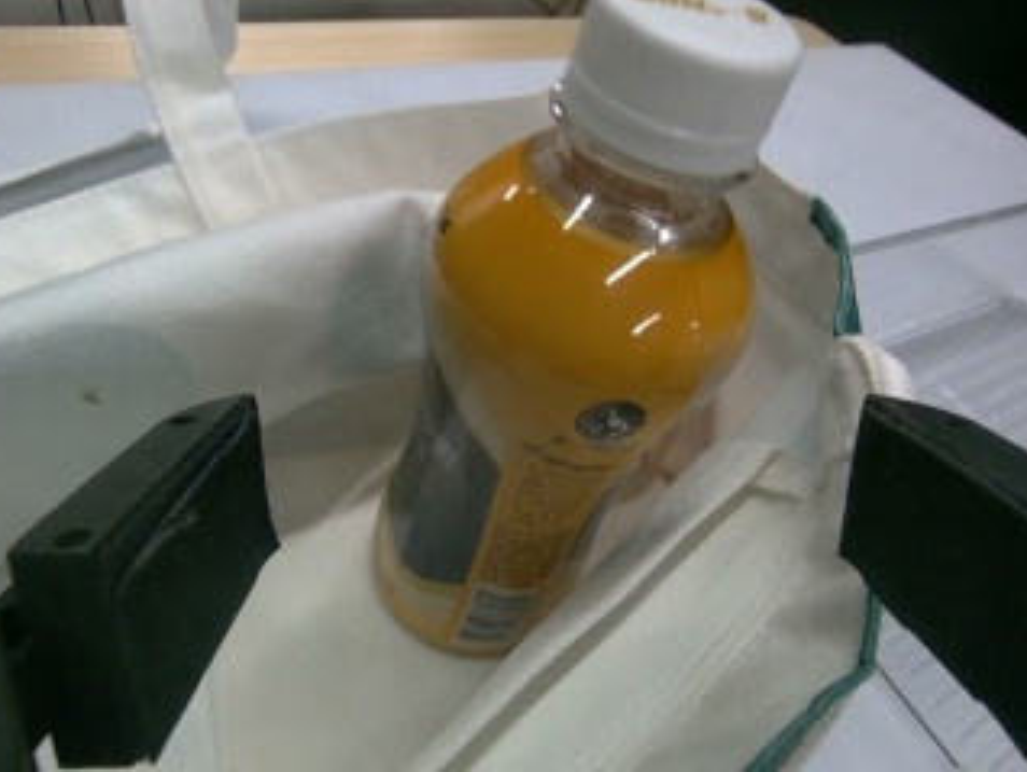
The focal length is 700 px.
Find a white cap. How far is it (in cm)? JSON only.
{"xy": [673, 85], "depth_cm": 8.7}
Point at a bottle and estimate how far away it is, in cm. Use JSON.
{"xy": [592, 279], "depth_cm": 10.3}
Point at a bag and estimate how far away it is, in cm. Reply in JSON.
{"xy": [205, 279], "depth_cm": 15.0}
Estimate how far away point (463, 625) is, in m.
0.18
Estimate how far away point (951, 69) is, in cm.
71.3
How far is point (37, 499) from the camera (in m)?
0.15
